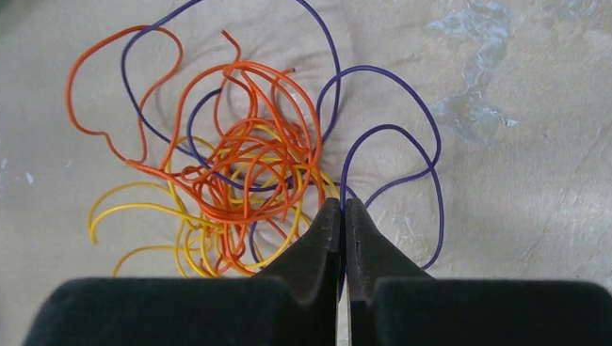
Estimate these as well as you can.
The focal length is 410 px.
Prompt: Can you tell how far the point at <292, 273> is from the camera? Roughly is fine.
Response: around 3 inches

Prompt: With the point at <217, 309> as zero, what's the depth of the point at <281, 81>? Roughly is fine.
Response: around 6 inches

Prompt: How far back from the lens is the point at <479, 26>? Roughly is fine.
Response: around 6 inches

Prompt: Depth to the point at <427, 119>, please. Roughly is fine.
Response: around 7 inches

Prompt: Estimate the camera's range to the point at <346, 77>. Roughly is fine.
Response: around 7 inches

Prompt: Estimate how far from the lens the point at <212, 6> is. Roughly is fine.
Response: around 8 inches

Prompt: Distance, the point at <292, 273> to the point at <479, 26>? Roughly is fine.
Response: around 5 inches

